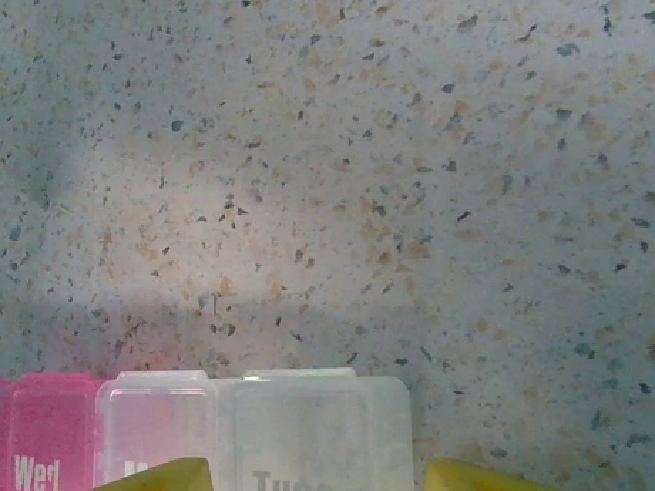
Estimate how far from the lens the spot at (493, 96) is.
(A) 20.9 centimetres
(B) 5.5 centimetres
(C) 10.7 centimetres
C
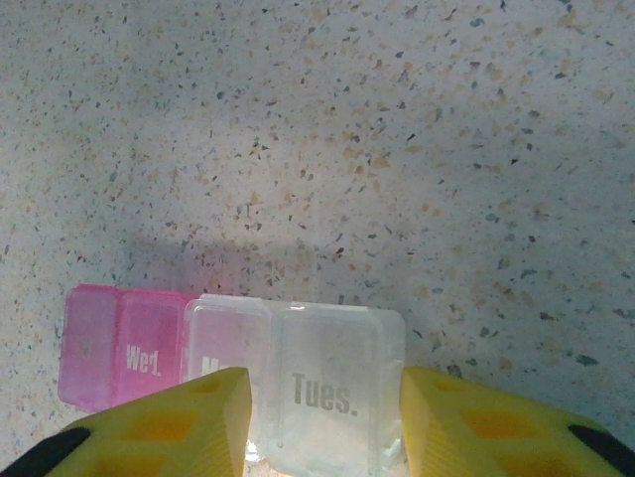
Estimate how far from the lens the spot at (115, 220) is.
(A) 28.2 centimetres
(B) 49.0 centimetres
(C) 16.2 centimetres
C
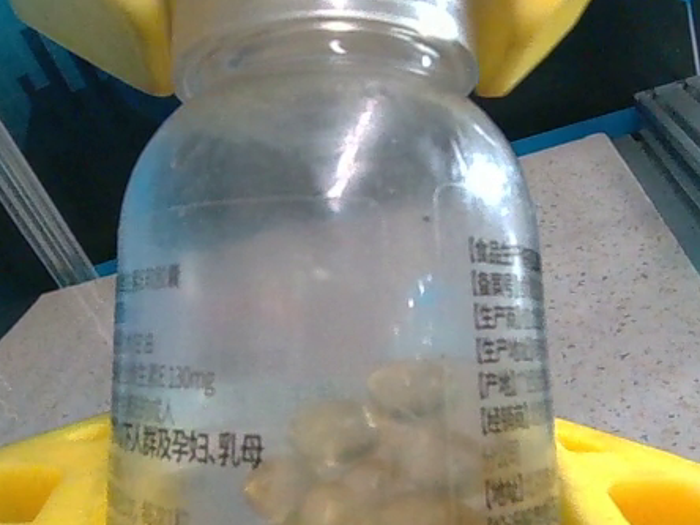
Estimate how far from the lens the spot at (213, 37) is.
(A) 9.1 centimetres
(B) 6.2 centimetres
B
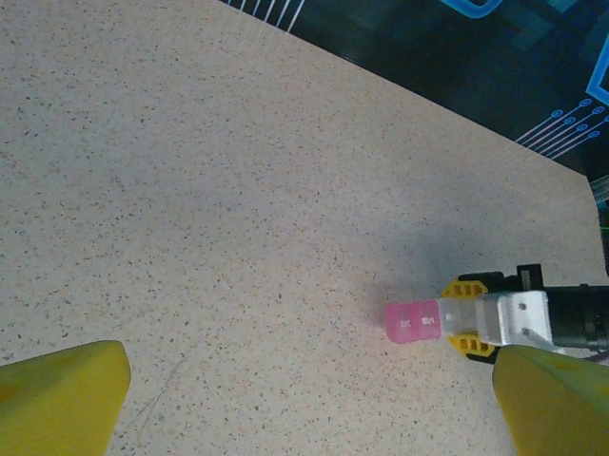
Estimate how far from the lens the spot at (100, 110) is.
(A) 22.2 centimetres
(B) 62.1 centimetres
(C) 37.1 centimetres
C
